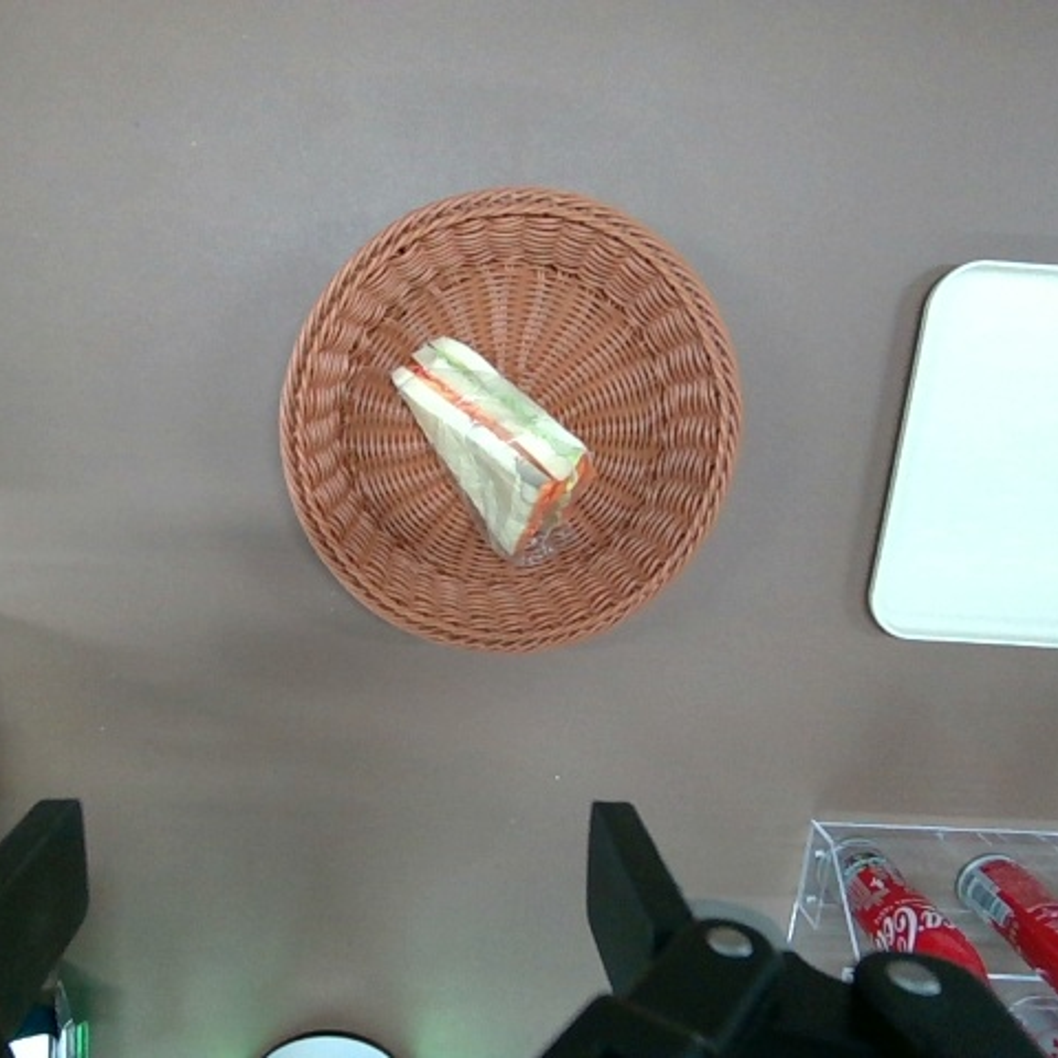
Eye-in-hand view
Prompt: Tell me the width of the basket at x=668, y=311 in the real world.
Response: 11.4 inches.

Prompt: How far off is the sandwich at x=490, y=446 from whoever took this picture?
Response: 19.3 inches.

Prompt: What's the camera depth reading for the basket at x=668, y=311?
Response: 21.3 inches.

